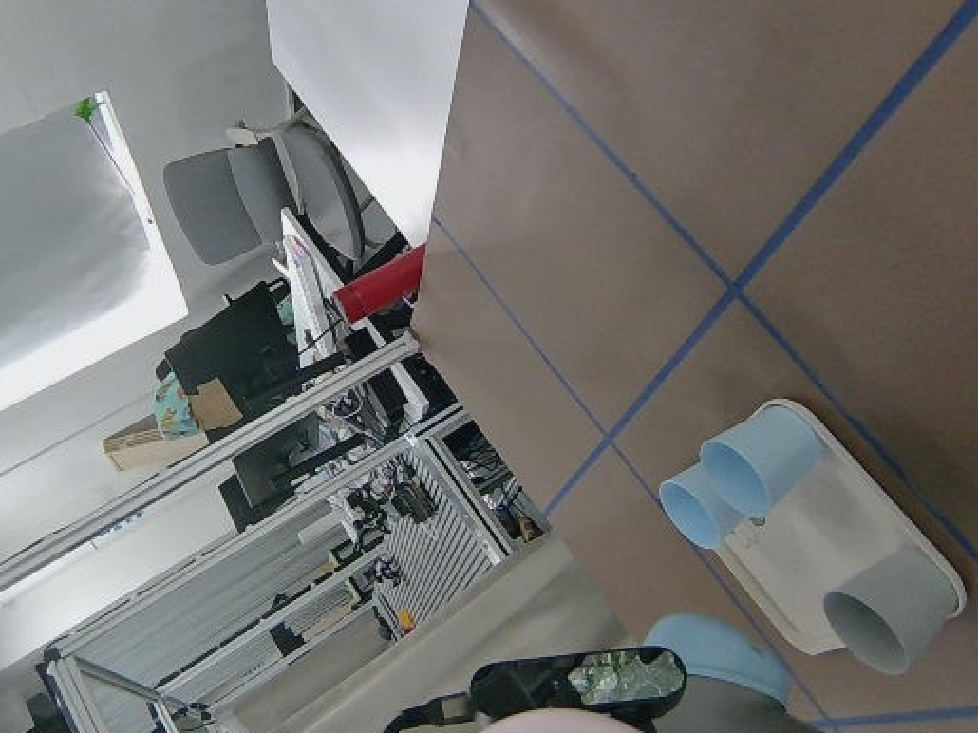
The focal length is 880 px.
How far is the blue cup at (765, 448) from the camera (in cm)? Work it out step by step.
Real span ≈ 9.6 cm
Endpoints: (720, 494), (798, 416)
Span in the image = √((798 − 720)² + (494 − 416)²) = 110 px
Depth = focal length × real span ÷ span in the image = 880 × 9.6 ÷ 110 = 76.8 cm
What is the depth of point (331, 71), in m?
1.588
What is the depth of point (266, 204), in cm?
320.6
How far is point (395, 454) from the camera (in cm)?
216.5
